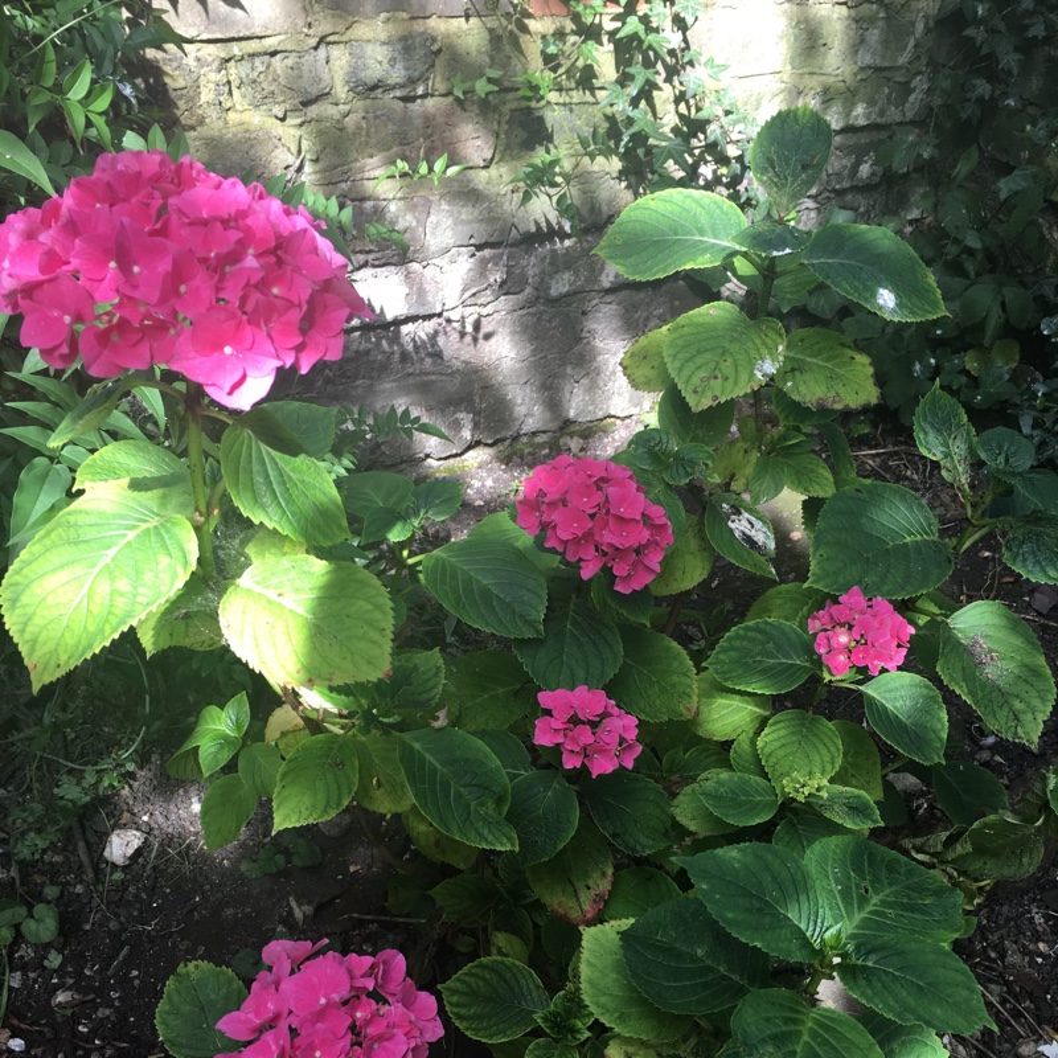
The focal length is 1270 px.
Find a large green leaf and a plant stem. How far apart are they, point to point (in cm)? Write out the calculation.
Large green leaf: pixel (308, 622), depth ≈ 91.3 cm
Plant stem: pixel (200, 480), depth ≈ 91.9 cm
Gap in the image plane ≈ 12.9 cm
Depth gap = 91.9 - 91.3 = 0.6 cm
Straight-line distance = sqrt(gap in the image plane^2 + depth gap^2) = sqrt(12.9^2 + 0.6^2) = 12.9 cm
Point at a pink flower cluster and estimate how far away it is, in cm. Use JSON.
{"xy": [597, 519], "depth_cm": 107.3}
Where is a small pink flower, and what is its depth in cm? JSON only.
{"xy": [860, 634], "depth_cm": 111.2}
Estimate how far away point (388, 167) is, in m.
1.609
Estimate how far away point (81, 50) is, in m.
1.286
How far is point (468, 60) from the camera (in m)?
1.598
